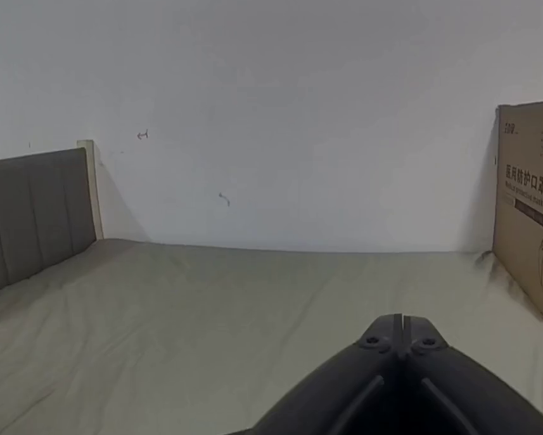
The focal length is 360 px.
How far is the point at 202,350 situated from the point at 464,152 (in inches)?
37.04

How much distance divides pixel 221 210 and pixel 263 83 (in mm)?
461

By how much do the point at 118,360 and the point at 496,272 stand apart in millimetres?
984

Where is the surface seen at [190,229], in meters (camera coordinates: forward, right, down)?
(1.362, -0.306, 0.047)

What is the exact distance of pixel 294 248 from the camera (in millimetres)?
1268

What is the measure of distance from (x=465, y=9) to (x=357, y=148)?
0.585 metres

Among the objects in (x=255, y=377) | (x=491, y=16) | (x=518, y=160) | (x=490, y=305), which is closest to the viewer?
(x=255, y=377)

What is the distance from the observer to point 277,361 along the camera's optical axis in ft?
2.130

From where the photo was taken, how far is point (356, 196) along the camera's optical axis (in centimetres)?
115.4

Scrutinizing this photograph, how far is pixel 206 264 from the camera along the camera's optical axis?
1.153 meters

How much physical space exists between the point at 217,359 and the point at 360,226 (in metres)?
0.691

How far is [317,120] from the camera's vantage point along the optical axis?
3.704 ft

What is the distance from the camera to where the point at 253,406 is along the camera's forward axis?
53.7 cm

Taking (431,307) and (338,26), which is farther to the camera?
(338,26)

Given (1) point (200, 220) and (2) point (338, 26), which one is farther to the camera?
(1) point (200, 220)

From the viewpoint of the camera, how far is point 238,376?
0.615 m

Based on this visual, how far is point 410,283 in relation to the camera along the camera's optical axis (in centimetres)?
90.5

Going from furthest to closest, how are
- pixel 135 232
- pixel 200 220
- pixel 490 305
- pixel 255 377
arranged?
pixel 135 232 > pixel 200 220 > pixel 490 305 > pixel 255 377

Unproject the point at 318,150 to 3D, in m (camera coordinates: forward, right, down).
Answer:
(1.152, 0.148, -0.216)

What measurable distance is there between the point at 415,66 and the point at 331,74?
273 mm

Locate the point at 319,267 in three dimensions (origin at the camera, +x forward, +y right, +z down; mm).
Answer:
(1071, 139, 150)

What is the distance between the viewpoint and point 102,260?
3.968ft

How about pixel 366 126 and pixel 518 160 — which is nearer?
pixel 518 160
